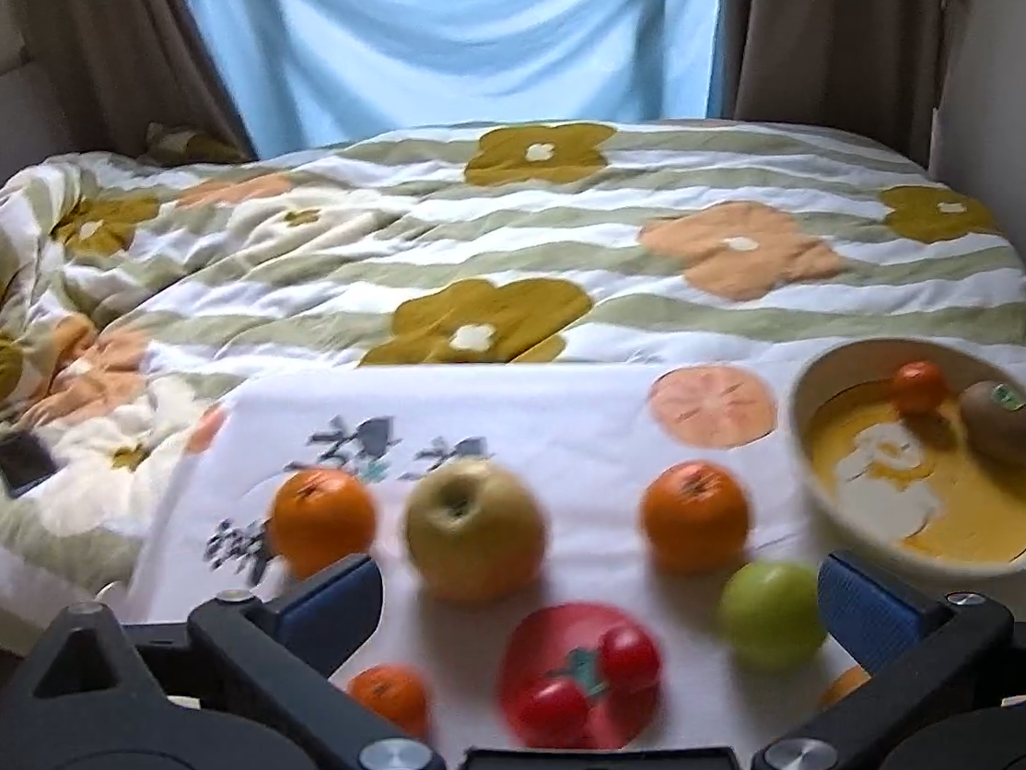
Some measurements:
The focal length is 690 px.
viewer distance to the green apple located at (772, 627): 28.7cm
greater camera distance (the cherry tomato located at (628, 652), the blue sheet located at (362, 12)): the blue sheet
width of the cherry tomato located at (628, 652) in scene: 2.7cm
